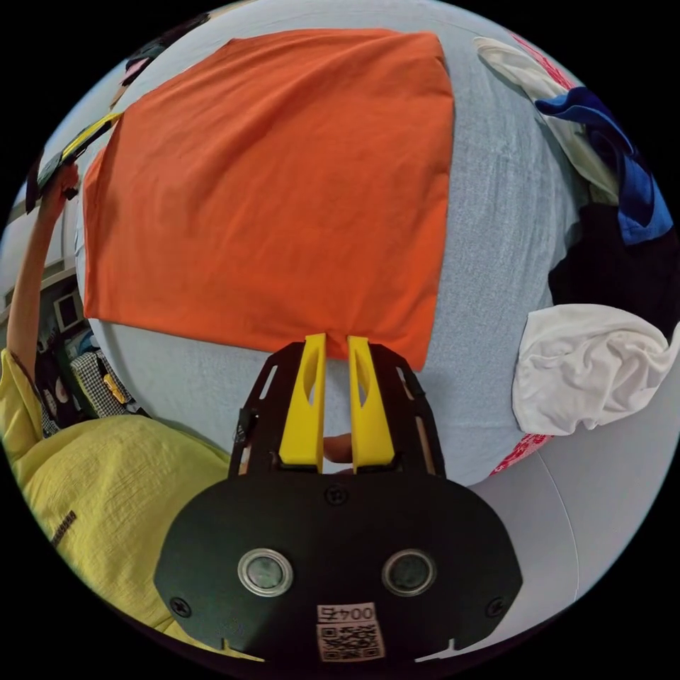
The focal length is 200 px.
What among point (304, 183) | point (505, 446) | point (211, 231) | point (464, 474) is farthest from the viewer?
point (464, 474)

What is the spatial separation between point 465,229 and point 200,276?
0.299 metres

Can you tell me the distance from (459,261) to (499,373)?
0.164m

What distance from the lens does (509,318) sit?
0.596 feet

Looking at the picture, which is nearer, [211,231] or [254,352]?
[211,231]

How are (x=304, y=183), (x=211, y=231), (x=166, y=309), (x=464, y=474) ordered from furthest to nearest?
(x=464, y=474) > (x=166, y=309) > (x=211, y=231) > (x=304, y=183)

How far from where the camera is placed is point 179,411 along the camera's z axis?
0.341 meters

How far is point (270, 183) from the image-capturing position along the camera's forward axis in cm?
14.5

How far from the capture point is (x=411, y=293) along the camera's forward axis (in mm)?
178

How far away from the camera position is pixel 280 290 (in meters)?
0.194

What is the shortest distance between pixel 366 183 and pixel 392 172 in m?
0.025

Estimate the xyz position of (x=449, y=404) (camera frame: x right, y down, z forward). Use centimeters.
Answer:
(15.4, 8.2, 24.8)

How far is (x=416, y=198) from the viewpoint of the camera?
138mm

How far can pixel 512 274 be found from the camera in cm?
16.0

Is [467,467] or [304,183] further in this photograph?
[467,467]

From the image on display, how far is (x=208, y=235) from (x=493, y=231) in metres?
0.307

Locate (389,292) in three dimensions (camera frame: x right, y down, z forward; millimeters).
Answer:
(47, -52, 181)

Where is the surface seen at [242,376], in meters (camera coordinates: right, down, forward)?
(-0.142, 0.043, 0.263)

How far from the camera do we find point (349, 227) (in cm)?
15.9

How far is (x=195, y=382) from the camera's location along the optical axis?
287 millimetres

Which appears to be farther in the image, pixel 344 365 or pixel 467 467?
pixel 467 467

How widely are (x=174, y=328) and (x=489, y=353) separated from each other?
44.0cm

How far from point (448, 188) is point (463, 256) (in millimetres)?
69
